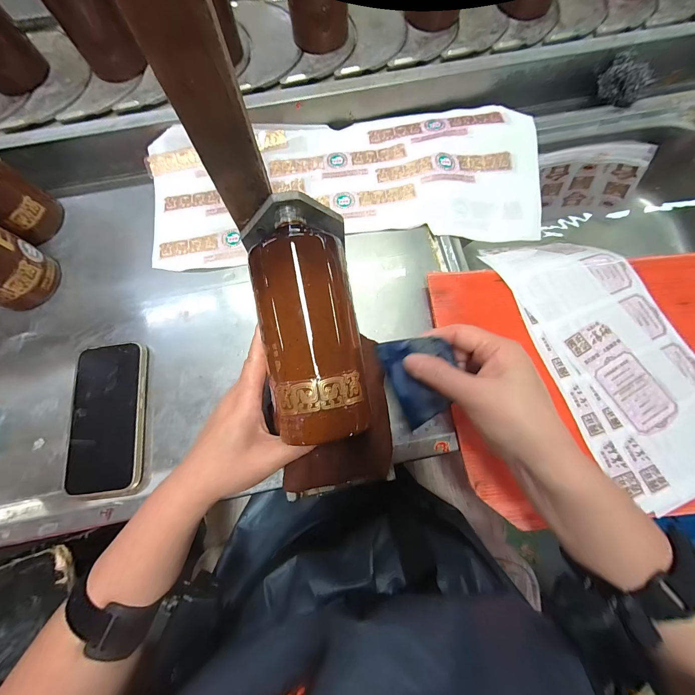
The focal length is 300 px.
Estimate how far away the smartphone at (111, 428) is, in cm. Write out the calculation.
Edges: (110, 345), (102, 496)
Real size across the view ≈ 16.5 cm
Apparent size = sqrt((110 - 102)^2 + (496 - 345)^2) = 151 px
Distance = focal length * real size / apparent size = 300 * 16.5 / 151 = 32.8 cm
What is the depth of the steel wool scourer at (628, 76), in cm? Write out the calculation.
Edges: (642, 60), (603, 104)
Real size across the view ≈ 8.3 cm
Apparent size = sqrt((642 - 603)^2 + (104 - 60)^2) = 59 px
Distance = focal length * real size / apparent size = 300 * 8.3 / 59 = 42.2 cm
